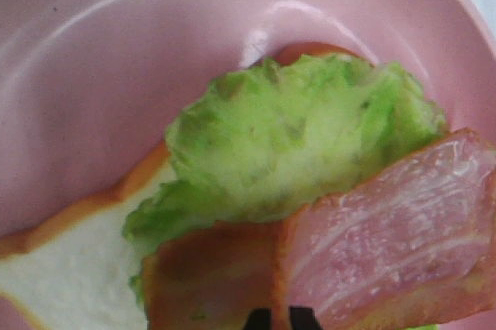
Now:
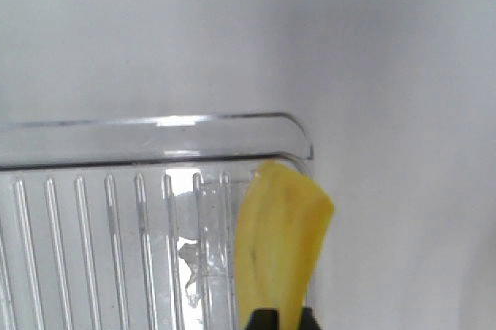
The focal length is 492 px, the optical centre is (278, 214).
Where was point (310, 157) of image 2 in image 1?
out of view
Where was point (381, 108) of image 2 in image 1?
out of view
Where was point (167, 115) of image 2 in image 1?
out of view
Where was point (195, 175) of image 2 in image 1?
out of view
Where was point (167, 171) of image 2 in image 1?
out of view
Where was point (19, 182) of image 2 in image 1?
out of view
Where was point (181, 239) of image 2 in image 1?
out of view
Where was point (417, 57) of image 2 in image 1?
out of view
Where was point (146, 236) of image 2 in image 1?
out of view
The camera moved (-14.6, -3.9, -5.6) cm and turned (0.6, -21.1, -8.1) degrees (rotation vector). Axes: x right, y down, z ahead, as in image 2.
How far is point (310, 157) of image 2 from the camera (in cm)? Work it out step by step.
Same point in image 1: out of view, so can't triangulate
Depth ≈ 19.1 cm
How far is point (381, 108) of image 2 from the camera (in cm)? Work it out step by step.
Same point in image 1: out of view, so can't triangulate
Depth ≈ 18.9 cm
